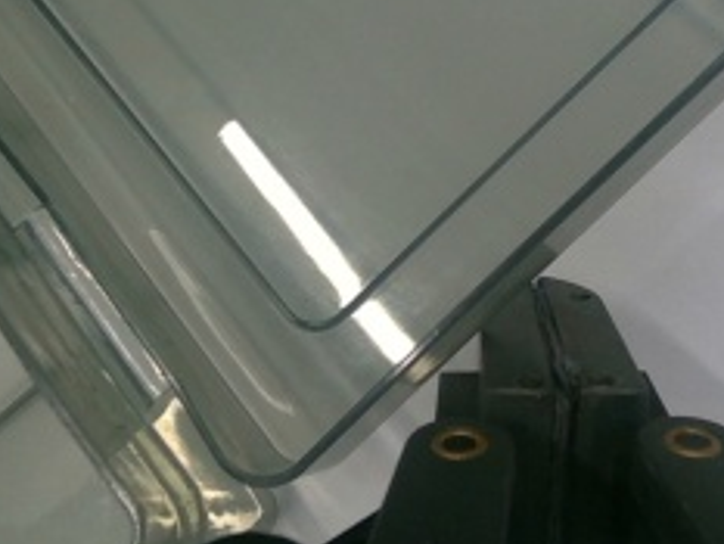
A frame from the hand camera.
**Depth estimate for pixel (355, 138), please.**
Looks like 13.1cm.

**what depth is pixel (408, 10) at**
13.4cm, roughly.

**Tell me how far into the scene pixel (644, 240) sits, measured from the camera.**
Roughly 10.9cm from the viewpoint.

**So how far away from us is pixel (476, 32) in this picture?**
Its depth is about 12.2cm.

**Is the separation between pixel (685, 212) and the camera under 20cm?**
yes

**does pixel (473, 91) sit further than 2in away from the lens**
yes

